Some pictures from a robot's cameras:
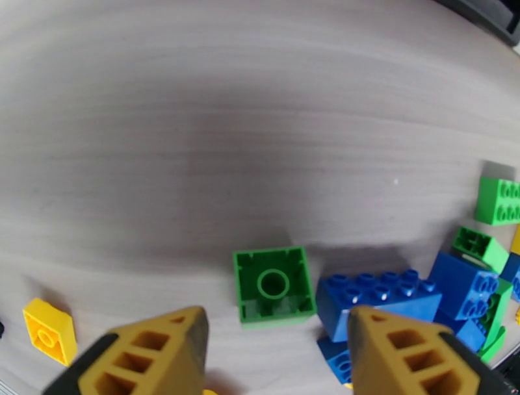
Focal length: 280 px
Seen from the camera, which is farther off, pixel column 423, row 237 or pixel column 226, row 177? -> pixel column 423, row 237
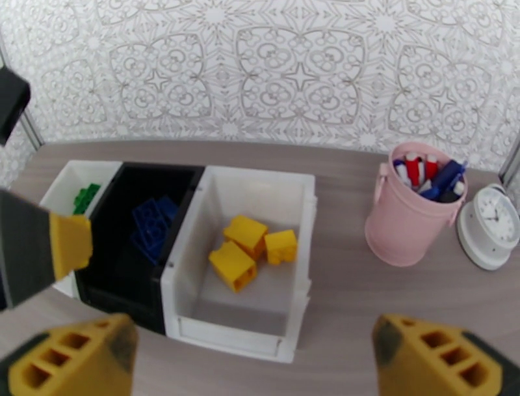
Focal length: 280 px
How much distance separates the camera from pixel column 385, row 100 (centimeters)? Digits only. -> 37.3
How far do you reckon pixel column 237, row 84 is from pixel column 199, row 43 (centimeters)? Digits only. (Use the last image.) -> 9.4
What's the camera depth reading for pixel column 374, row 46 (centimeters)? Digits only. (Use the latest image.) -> 31.3
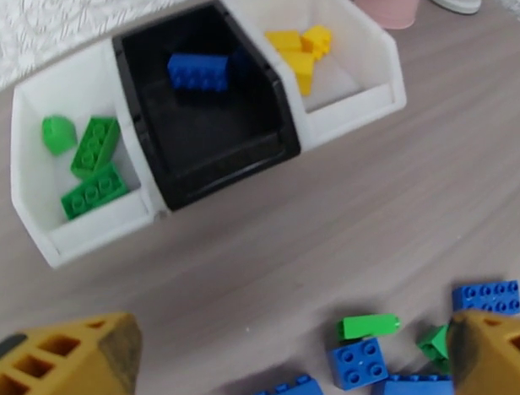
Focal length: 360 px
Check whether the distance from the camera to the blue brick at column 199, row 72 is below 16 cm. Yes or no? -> No
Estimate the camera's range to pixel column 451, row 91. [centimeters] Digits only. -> 35.9
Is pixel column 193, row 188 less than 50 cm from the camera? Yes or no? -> Yes
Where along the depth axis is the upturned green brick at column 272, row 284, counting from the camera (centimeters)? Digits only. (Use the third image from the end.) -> 11.9
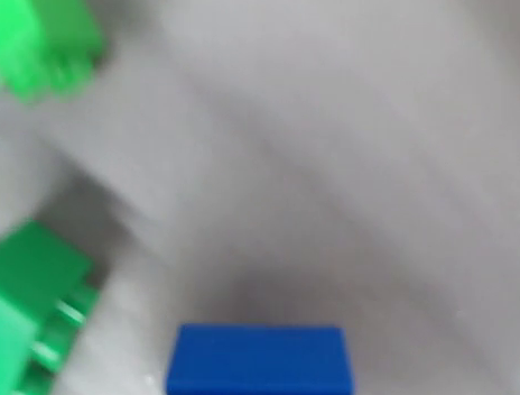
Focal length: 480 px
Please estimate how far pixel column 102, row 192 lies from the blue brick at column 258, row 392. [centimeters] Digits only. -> 5.5
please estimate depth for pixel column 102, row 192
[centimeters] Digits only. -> 9.9
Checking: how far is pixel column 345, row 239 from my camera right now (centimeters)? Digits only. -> 10.1
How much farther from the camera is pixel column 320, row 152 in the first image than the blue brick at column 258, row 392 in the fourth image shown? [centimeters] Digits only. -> 5.6
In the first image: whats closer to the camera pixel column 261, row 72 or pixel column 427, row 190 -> pixel column 261, row 72
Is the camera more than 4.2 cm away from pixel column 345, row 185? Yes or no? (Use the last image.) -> Yes
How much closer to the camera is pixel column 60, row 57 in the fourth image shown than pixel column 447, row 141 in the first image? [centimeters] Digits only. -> 6.4
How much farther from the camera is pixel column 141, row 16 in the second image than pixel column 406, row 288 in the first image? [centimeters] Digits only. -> 21.0
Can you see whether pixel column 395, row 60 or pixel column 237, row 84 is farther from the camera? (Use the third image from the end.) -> pixel column 237, row 84
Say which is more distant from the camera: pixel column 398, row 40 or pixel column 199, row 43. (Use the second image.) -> pixel column 199, row 43
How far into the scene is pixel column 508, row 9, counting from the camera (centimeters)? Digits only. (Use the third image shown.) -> 49.5
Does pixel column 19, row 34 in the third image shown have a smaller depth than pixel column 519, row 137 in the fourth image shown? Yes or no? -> No
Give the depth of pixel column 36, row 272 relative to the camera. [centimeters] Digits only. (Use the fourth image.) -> 8.5
